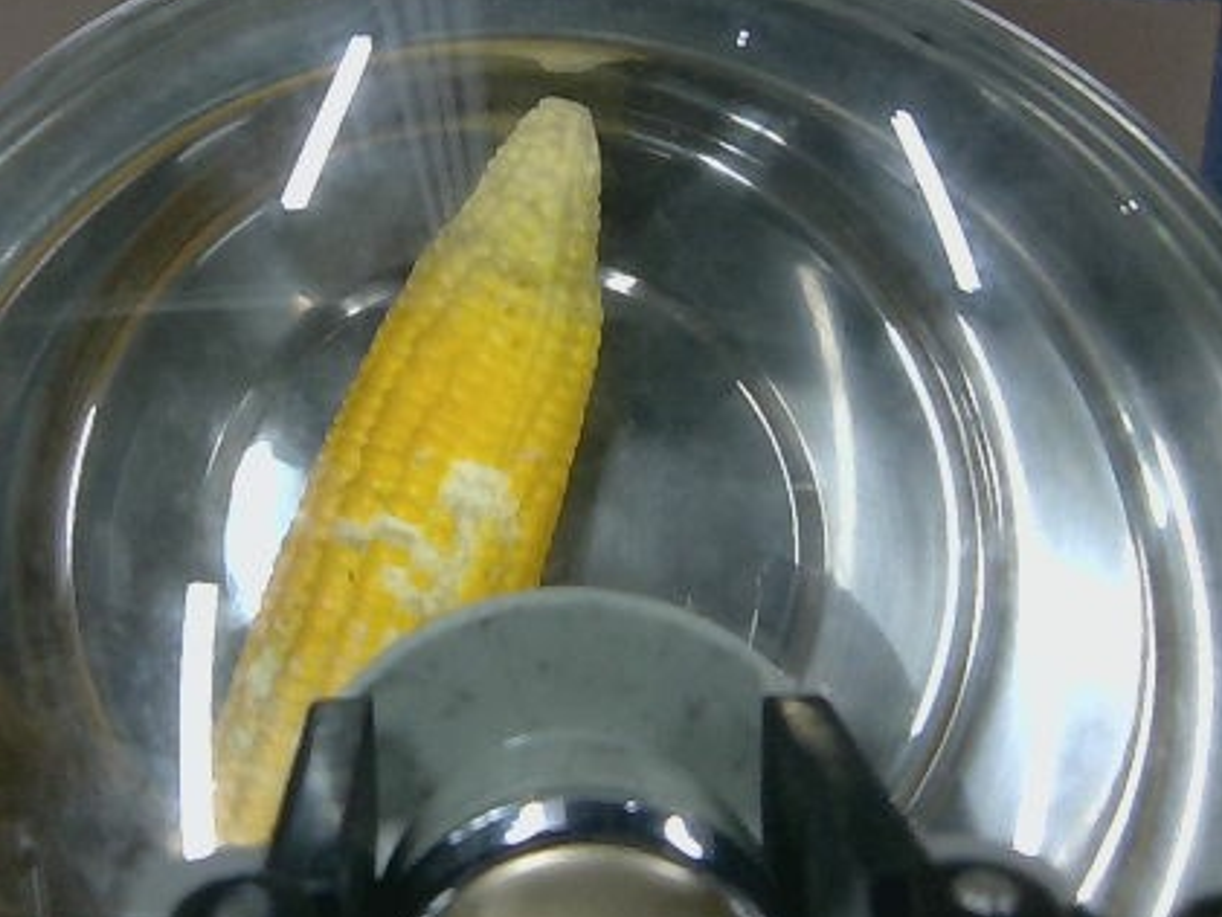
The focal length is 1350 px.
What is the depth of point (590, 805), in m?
0.135
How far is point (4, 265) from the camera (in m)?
0.211
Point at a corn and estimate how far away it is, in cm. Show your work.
Position in the image: (433, 459)
Edge pixels: (327, 441), (554, 537)
Span in the image = √((554 − 327)² + (537 − 441)²) = 246 px
Actual span ≈ 4.5 cm
Depth = focal length × actual span / span in the image = 1350 × 4.5 / 246 = 24.7 cm
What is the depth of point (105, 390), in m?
0.273
